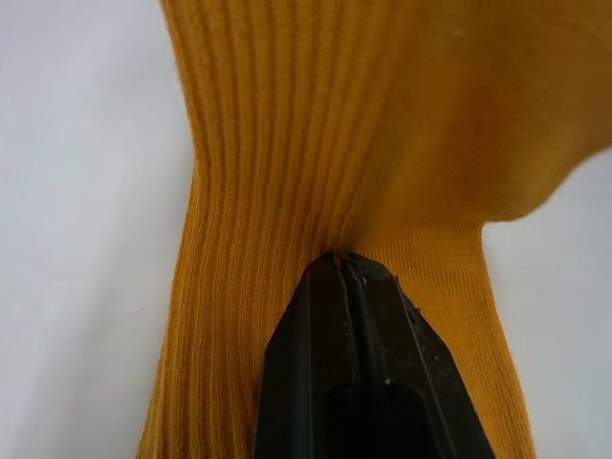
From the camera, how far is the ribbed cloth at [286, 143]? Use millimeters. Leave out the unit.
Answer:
75
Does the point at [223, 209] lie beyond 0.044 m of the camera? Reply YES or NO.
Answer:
YES.
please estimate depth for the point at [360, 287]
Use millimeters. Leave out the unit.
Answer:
72
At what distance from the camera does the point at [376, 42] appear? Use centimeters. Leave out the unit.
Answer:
6.0
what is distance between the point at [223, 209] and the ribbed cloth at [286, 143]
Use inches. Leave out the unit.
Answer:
0.9
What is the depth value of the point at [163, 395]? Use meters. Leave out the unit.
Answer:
0.079
